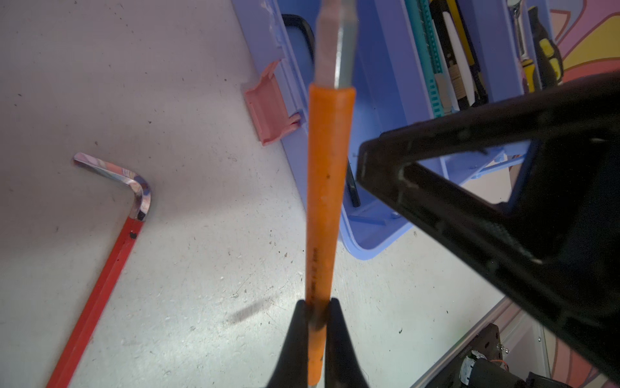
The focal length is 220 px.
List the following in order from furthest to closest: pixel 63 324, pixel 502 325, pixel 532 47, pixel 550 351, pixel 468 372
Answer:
pixel 550 351 > pixel 502 325 > pixel 468 372 > pixel 532 47 > pixel 63 324

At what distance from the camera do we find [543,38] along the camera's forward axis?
225 millimetres

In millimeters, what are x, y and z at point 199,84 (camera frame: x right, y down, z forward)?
(-97, -85, 186)

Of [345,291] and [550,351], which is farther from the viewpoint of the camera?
[550,351]

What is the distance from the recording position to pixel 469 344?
1.152ft

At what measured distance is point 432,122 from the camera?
2.57 inches

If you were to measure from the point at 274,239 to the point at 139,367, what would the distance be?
132 millimetres

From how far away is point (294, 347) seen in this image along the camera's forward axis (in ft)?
0.222

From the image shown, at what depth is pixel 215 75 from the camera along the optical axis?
19.3 centimetres

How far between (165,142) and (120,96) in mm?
41

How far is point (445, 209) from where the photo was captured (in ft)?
0.222

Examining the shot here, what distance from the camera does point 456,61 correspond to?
207 mm

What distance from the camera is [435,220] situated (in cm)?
6.9

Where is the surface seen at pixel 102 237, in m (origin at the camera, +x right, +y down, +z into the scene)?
(-0.149, 0.032, 0.154)

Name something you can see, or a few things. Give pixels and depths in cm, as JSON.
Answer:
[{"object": "red hex key", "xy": [113, 257], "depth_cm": 15.0}, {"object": "orange hex key", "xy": [327, 188], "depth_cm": 5.7}, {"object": "pink latch", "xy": [268, 107], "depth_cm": 18.3}]

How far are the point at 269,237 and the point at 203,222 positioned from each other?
6.0 cm

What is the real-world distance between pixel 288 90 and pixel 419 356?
14.30 inches

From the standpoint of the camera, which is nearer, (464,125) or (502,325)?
(464,125)
